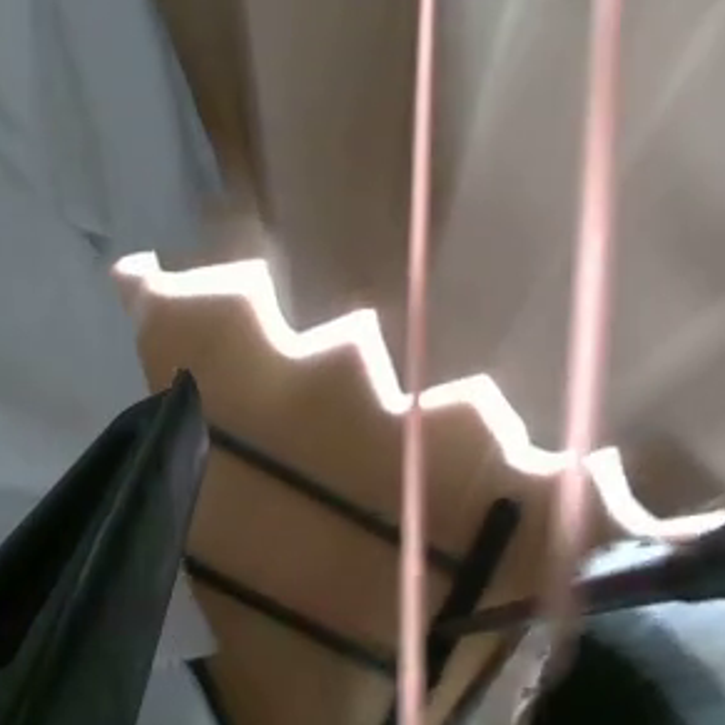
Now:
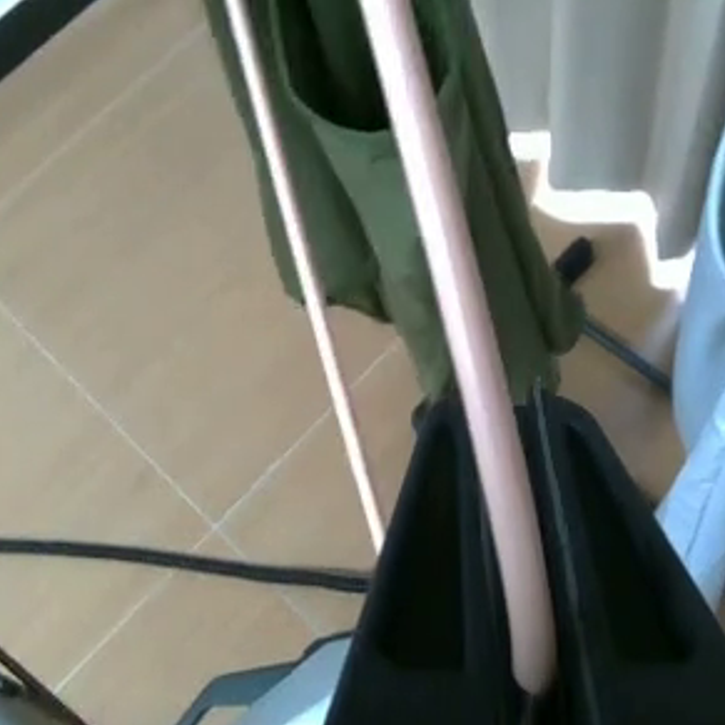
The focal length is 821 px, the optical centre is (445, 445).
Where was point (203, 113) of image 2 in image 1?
out of view
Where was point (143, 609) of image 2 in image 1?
out of view
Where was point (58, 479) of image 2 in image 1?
out of view
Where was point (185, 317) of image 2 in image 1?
out of view
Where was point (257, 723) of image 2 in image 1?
out of view
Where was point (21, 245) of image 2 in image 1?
out of view
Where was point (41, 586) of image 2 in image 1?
out of view
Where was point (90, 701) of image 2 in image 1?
out of view
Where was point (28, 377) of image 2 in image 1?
out of view
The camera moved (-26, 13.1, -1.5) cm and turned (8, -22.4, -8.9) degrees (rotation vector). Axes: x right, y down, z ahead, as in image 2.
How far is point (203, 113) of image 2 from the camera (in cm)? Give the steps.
Match in image 1: out of view, so can't triangulate
Estimated depth: about 148.8 cm
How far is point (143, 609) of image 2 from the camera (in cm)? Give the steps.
Match in image 1: out of view, so can't triangulate
Estimated depth: about 121.6 cm
